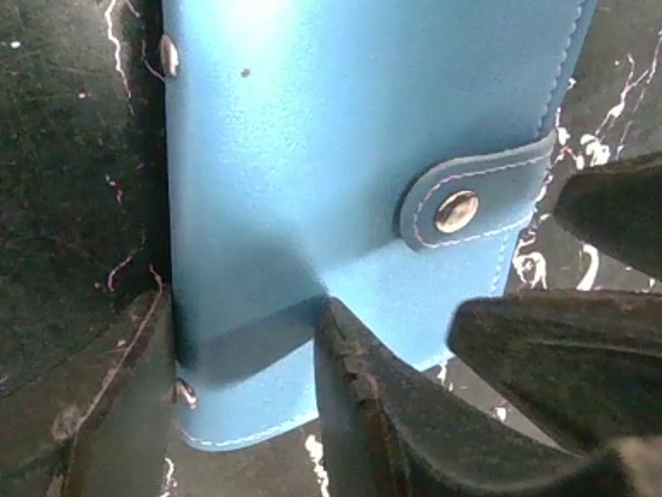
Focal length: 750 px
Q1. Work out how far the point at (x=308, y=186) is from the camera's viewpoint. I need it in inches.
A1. 5 in.

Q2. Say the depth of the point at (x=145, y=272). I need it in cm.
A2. The depth is 14 cm.

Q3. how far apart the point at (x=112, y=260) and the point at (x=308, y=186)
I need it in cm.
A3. Straight line: 4 cm.

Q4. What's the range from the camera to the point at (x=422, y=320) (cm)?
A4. About 17 cm from the camera.

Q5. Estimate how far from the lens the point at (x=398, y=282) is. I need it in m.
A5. Roughly 0.16 m from the viewpoint.

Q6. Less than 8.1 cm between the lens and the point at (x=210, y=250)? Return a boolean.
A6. false

